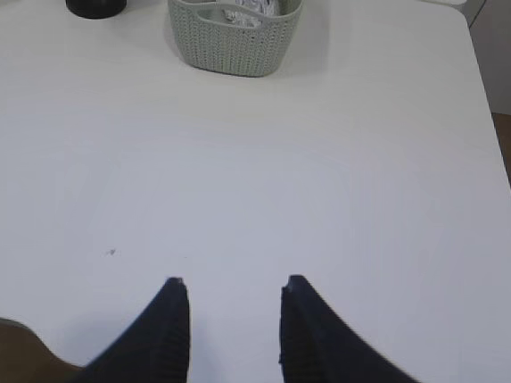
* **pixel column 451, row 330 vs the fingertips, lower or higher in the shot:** lower
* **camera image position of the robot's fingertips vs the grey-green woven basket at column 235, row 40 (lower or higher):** lower
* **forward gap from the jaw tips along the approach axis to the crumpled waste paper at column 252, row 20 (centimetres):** 39.1
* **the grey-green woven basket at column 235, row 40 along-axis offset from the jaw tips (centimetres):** 40.5
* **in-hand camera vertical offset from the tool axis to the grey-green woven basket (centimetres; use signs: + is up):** 3.1
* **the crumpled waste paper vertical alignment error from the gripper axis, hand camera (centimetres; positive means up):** 5.2
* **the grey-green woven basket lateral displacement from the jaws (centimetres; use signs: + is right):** 1.1
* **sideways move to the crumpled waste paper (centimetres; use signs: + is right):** 2.8
